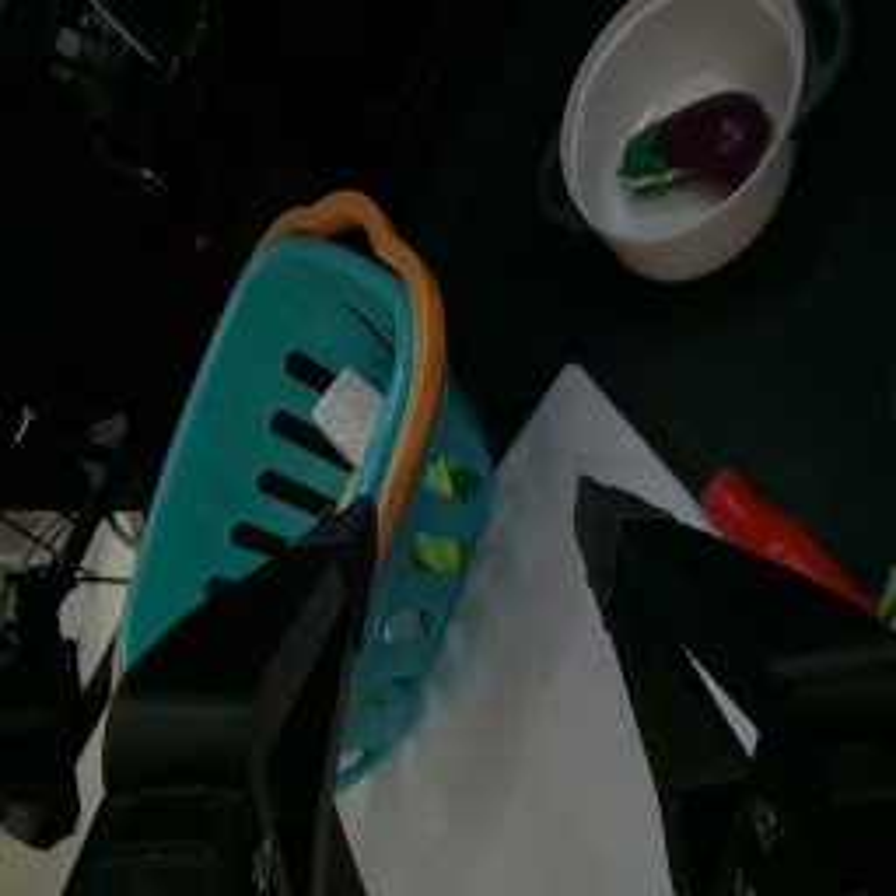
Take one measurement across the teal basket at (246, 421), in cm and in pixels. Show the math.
Actual size ≈ 17.9 cm
Edge pixels: (181, 424), (473, 534)
Size in the image = sqrt((473 - 181)^2 + (534 - 424)^2) = 312 px
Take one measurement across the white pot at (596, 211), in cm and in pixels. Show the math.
Actual size ≈ 11.4 cm
Edge pixels: (581, 65), (791, 160)
Size in the image = sqrt((791 - 581)^2 + (160 - 65)^2) = 230 px
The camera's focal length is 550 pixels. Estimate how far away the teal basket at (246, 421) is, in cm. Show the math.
Distance = focal length * actual size / size in the image = 550 * 17.9 / 312 = 31.6 cm
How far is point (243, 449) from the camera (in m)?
0.349
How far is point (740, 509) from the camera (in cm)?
24.6
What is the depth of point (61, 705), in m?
0.654
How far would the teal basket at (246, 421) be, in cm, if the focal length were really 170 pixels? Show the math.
Distance = focal length * actual size / size in the image = 170 * 17.9 / 312 = 9.8 cm
